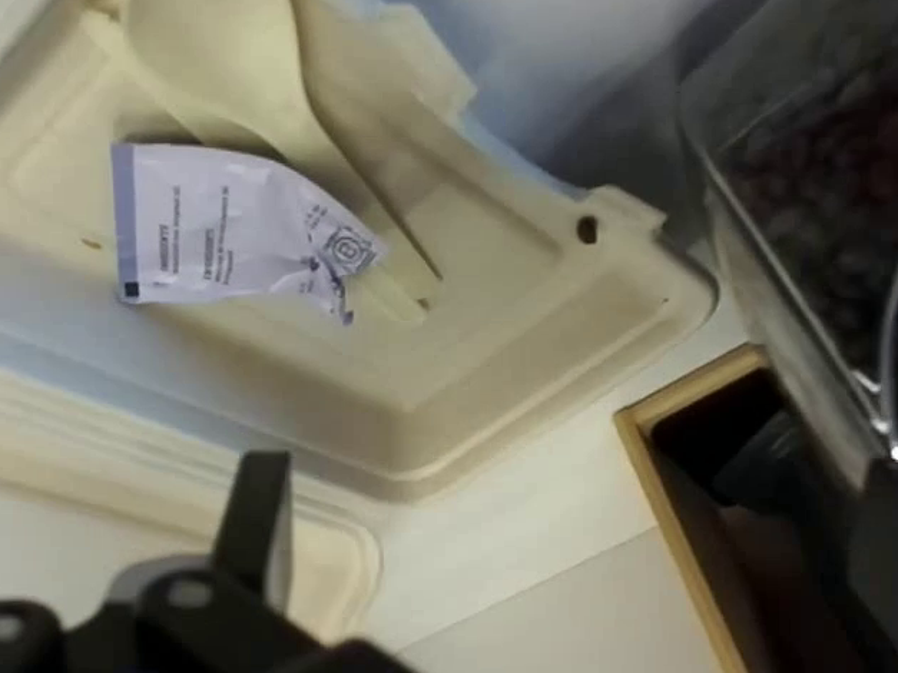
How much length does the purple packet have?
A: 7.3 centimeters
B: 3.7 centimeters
A
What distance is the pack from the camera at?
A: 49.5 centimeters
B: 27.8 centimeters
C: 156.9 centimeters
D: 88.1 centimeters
B
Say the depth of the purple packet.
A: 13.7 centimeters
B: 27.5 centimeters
B
